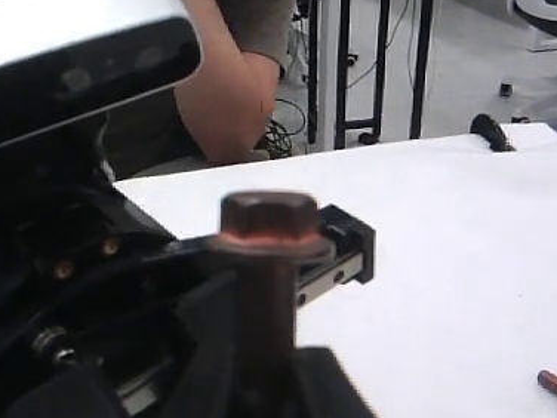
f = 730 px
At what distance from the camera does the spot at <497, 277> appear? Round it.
Approximately 55 centimetres.

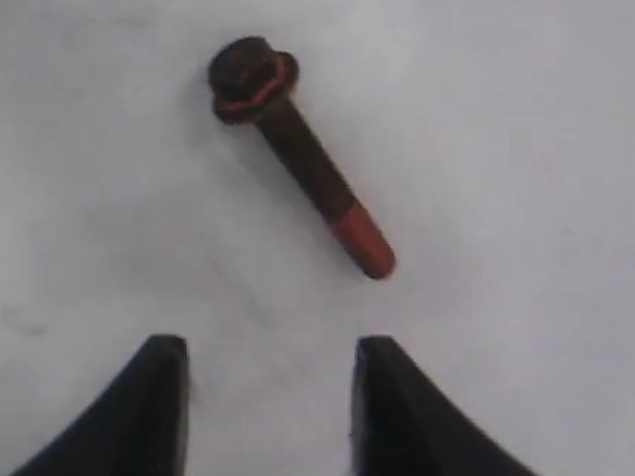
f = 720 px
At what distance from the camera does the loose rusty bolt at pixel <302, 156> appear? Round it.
Approximately 17 centimetres.

